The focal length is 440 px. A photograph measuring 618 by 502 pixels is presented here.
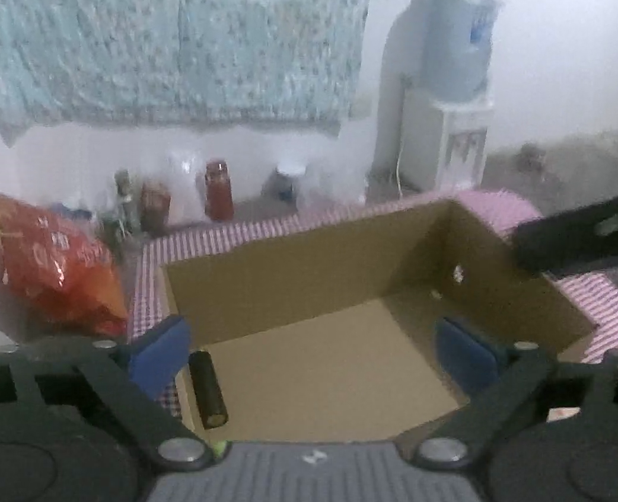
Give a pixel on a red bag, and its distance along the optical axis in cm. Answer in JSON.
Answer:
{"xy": [54, 276], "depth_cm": 84.3}

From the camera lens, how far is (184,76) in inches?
48.12

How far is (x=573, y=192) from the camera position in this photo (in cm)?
160.2

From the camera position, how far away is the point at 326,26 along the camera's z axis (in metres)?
1.284

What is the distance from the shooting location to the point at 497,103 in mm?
1683

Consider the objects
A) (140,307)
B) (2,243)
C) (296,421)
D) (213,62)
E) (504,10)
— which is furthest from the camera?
(504,10)

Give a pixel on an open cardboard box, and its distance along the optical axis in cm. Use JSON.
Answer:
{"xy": [309, 264], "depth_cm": 41.9}

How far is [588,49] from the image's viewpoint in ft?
5.591

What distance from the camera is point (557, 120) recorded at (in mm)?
1869

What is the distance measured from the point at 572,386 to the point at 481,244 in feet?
1.177

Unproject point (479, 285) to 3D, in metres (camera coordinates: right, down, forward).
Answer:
(0.171, 0.036, 0.426)

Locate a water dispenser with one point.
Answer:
[451, 97]

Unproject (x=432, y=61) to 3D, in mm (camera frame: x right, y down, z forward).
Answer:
(413, -630, 1355)

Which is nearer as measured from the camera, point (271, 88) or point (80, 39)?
point (80, 39)

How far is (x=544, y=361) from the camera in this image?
0.087 metres

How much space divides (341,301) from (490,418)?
39.2 cm

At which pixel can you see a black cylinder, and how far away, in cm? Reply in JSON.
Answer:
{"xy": [208, 389], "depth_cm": 37.2}

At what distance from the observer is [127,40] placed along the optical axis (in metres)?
1.093

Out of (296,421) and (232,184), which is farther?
(232,184)

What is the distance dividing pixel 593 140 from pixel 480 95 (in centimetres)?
119.0

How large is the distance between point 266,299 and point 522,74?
1.737m
